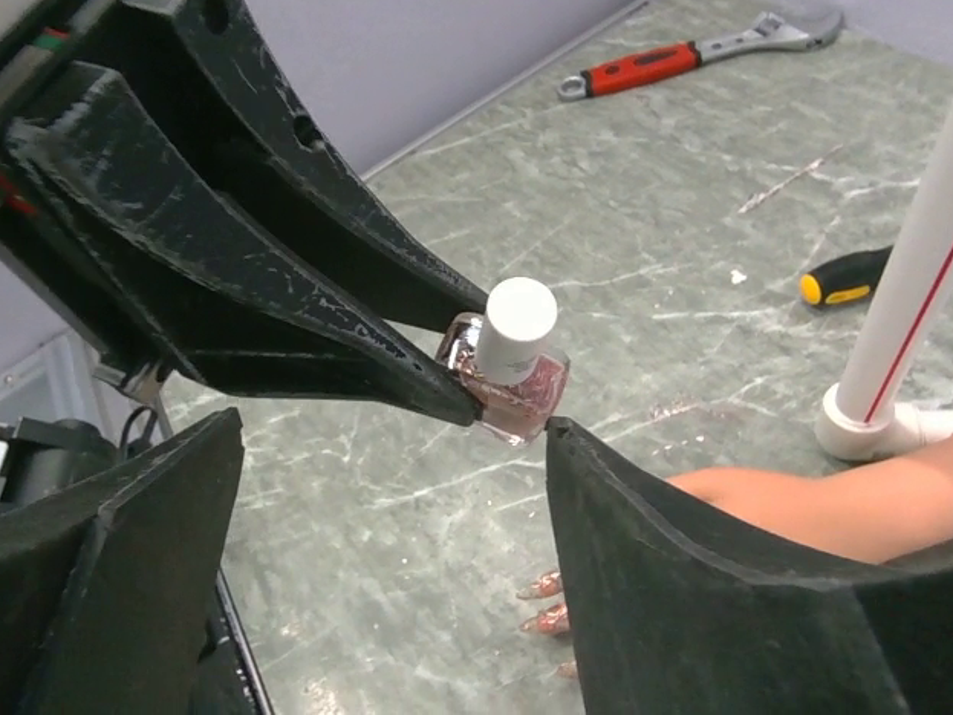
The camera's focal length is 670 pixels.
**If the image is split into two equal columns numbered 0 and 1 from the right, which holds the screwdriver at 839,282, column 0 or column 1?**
column 0

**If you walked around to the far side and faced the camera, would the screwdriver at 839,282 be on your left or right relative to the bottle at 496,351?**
left

